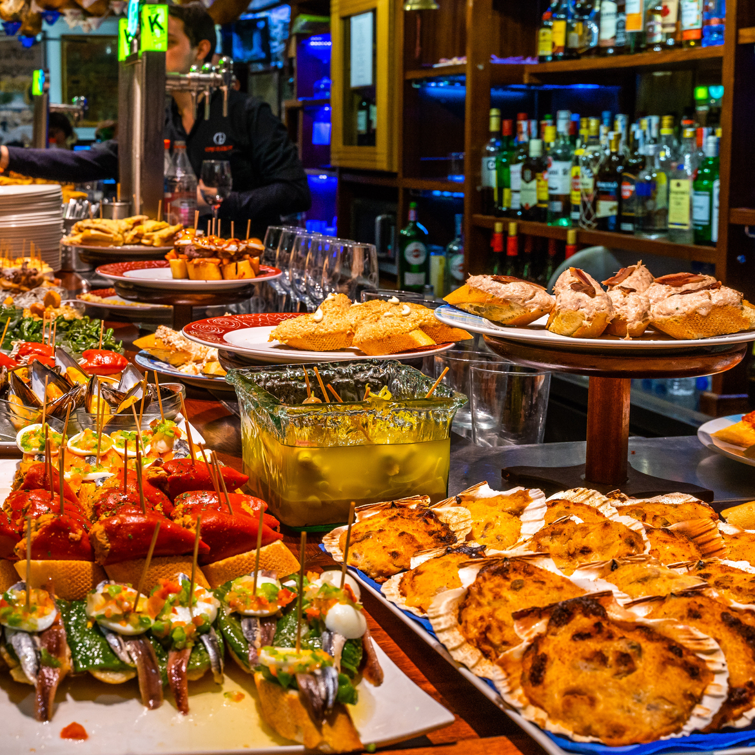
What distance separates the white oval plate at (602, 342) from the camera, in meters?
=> approximately 1.204 m
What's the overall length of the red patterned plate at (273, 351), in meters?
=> approximately 0.237 m
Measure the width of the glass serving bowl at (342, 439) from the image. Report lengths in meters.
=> approximately 0.147 m
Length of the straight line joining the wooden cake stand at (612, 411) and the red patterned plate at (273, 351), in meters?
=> approximately 0.290 m
